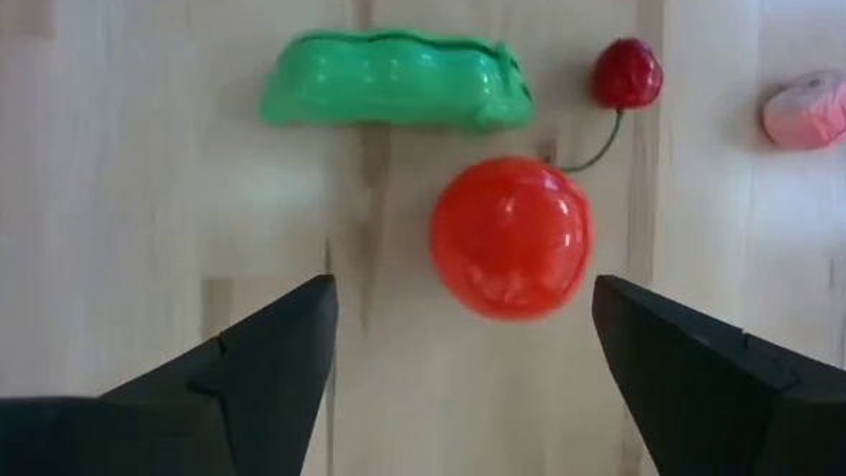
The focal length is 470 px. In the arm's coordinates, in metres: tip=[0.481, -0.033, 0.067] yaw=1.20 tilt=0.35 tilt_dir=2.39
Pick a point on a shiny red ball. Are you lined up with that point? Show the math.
Shiny red ball: pixel (512, 223)
Going straight down, the gripper lands at: (451, 270)
Gap right in the picture ≈ 0.018 m
Gap up in the picture ≈ 0.015 m
Picture right, in the arm's axes = (cos(yaw), sin(yaw)) = (cos(1.20), sin(1.20)) = (0.362, 0.932)
Picture up, in the arm's axes = (-sin(yaw), cos(yaw)) = (-0.932, 0.362)
Move = gap right · picture right + gap up · picture up = 0.018 · (0.362, 0.932) + 0.015 · (-0.932, 0.362) = (-0.007, 0.022) m
New position = tip + move = (0.481, -0.033) + (-0.007, 0.022) = (0.474, -0.011) m
Length of the move = √((-0.007)² + 0.022²) = 0.023 m
Lined up (within 0.02 m)? 0.023 ≥ 0.02, so no
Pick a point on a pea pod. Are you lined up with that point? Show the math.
Pea pod: pixel (405, 78)
Going straight down, the gripper lands at: (451, 270)
Gap right in the picture ≈ -0.016 m
Gap up in the picture ≈ 0.060 m
Picture right, in the arm's axes = (cos(yaw), sin(yaw)) = (cos(1.20), sin(1.20)) = (0.362, 0.932)
Picture up, in the arm's axes = (-sin(yaw), cos(yaw)) = (-0.932, 0.362)
Move = gap right · picture right + gap up · picture up = -0.016 · (0.362, 0.932) + 0.060 · (-0.932, 0.362) = (-0.062, 0.007) m
New position = tip + move = (0.481, -0.033) + (-0.062, 0.007) = (0.419, -0.026) m
Length of the move = √((-0.062)² + 0.007²) = 0.062 m
Lined up (within 0.02 m)? 0.062 ≥ 0.02, so no
